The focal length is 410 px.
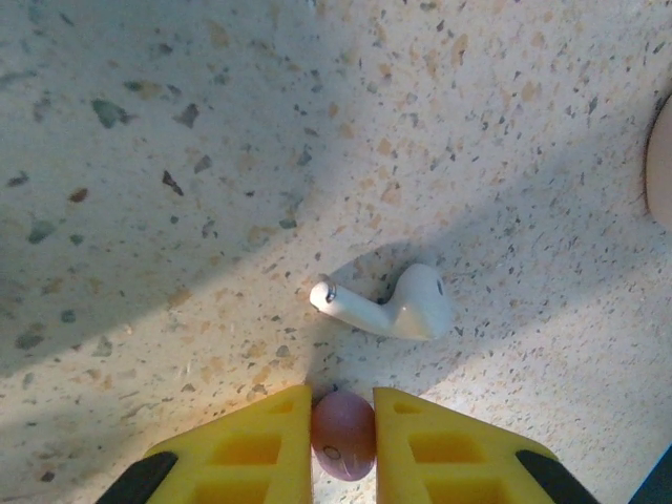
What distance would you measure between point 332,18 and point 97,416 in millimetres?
75

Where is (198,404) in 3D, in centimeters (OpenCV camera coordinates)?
(-2.7, 2.9, 7.9)

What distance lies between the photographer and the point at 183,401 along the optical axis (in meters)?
0.077

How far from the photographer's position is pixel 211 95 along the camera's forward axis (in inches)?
2.30

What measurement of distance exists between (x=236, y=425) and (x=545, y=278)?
10.3 centimetres

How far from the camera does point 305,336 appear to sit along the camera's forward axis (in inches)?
3.38

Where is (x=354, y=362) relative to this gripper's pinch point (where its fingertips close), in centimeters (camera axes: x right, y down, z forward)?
(0.3, -0.9, 0.4)

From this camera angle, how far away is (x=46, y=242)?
0.181 ft

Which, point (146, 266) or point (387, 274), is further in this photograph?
point (387, 274)

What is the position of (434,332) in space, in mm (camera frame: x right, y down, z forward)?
(21, 16, 88)

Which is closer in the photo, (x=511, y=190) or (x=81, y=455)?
(x=81, y=455)

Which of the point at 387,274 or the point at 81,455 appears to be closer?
the point at 81,455

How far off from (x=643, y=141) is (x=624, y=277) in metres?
0.059

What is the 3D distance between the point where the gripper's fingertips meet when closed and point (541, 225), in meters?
0.074

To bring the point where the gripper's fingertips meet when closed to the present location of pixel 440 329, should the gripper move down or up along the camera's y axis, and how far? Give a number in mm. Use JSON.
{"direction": "up", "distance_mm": 19}

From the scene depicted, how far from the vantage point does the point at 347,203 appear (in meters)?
0.078

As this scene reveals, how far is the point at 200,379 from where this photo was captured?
77mm

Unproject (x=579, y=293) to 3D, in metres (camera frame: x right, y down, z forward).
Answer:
(0.086, 0.013, 0.145)

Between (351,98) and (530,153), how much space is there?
54 mm

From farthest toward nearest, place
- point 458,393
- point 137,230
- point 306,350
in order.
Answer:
point 458,393
point 306,350
point 137,230

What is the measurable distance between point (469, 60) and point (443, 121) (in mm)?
12

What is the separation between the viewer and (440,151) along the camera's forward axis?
3.34 inches

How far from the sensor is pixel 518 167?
100mm

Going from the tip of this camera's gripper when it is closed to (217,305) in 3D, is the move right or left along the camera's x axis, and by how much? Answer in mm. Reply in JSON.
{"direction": "left", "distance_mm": 22}

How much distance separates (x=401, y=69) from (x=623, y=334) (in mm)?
178

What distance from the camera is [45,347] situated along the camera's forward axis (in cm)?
6.0

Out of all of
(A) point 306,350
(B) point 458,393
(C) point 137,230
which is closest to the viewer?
(C) point 137,230
